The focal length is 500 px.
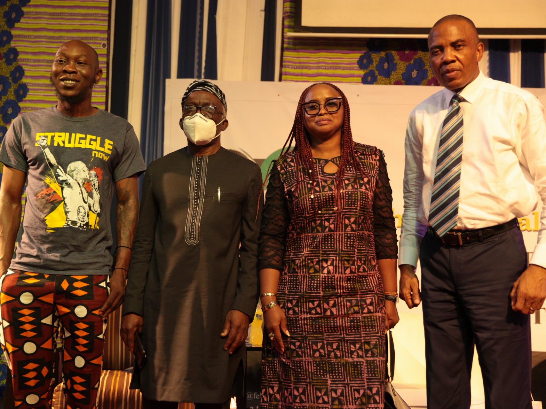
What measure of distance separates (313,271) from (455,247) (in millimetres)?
525

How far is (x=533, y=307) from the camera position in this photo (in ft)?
5.68

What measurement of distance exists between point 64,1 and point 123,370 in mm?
2888

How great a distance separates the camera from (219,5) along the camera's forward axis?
3.99m

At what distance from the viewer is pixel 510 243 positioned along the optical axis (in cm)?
180

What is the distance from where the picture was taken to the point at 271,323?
6.17 ft

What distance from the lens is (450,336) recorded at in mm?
1877

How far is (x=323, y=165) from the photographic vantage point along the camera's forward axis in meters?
2.00

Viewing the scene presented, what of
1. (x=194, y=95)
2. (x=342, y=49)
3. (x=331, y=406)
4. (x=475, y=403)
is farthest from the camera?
(x=342, y=49)

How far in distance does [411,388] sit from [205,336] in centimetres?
196

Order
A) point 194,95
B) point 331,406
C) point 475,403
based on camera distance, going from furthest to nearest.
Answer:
1. point 475,403
2. point 194,95
3. point 331,406

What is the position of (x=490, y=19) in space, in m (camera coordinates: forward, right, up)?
(3.73, 1.59, 1.36)

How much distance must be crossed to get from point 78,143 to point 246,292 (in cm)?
92

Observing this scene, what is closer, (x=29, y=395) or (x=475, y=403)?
(x=29, y=395)

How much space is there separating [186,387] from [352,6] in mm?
3056

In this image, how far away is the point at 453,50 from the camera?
6.41 feet

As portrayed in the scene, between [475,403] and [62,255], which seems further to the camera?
[475,403]

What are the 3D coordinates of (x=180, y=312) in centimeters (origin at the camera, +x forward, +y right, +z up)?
(190, -35, -41)

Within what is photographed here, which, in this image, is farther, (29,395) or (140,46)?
(140,46)

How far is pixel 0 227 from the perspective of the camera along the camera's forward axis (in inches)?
79.8

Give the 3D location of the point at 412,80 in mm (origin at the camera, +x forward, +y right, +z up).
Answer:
(3960, 1092, 969)

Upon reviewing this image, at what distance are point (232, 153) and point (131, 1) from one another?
2.49 m

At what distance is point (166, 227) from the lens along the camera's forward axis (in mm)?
2001
